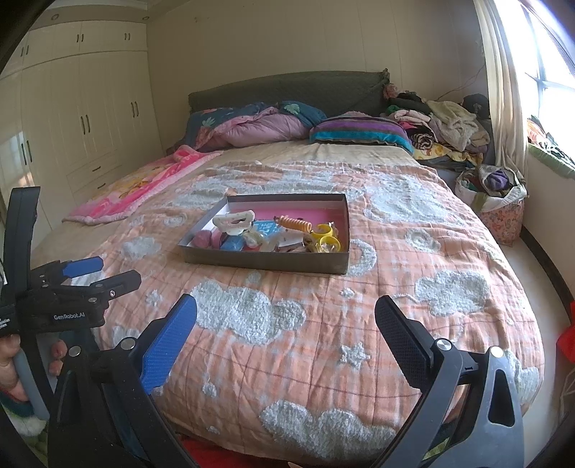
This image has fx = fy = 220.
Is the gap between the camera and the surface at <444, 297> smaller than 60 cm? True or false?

True.

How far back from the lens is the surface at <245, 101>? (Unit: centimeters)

Around 197.2 cm.

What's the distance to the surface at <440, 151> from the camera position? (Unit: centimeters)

Around 128.5 cm.

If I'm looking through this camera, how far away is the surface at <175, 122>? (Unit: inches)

Around 93.9 in.

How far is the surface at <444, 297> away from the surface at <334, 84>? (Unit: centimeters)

Around 214.6 cm.

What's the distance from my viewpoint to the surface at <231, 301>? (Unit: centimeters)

Around 31.2 cm.

